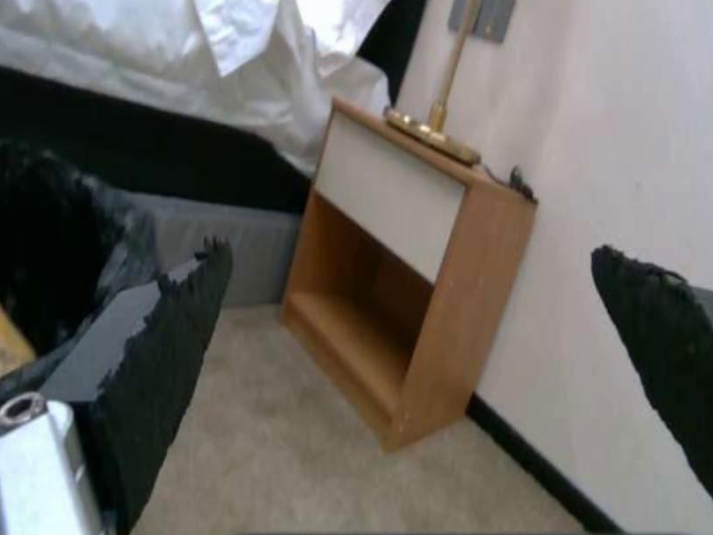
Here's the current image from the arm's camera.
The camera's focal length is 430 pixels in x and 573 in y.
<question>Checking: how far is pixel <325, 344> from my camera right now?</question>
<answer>98.0cm, roughly.</answer>
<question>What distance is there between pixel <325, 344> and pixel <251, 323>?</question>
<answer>That's roughly 18.9cm.</answer>
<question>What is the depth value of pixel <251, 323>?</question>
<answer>Approximately 103.4cm.</answer>
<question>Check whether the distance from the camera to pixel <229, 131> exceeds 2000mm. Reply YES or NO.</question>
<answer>NO</answer>
